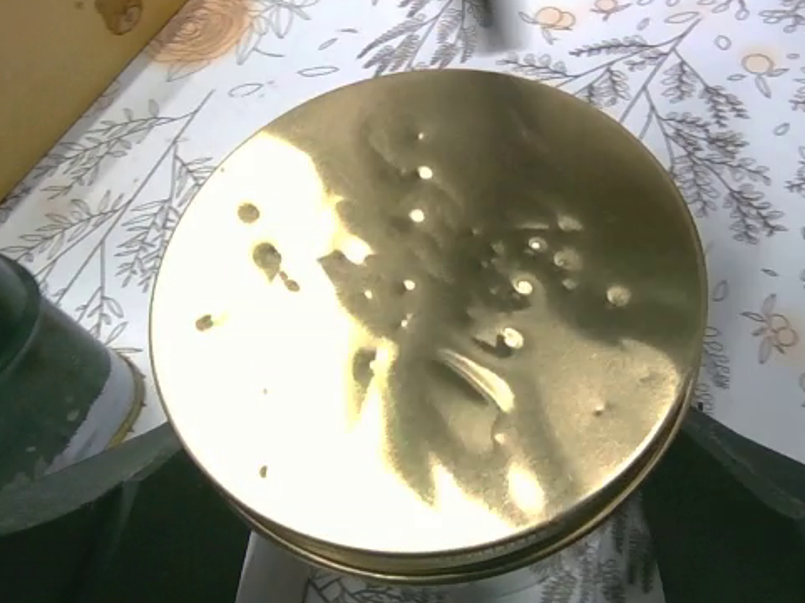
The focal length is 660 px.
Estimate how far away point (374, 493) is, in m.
0.081
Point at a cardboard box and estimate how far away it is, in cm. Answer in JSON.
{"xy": [46, 20], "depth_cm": 19.4}
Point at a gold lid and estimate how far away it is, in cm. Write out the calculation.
Location: (429, 304)
Opposite edges: (235, 504), (632, 137)
Size in pixels = √((632 − 235)² + (504 − 137)²) = 541 px
Actual size ≈ 7.8 cm
Depth = focal length × actual size ÷ size in pixels = 660 × 7.8 ÷ 541 = 9.5 cm
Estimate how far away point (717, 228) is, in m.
0.176
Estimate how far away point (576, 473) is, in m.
0.080
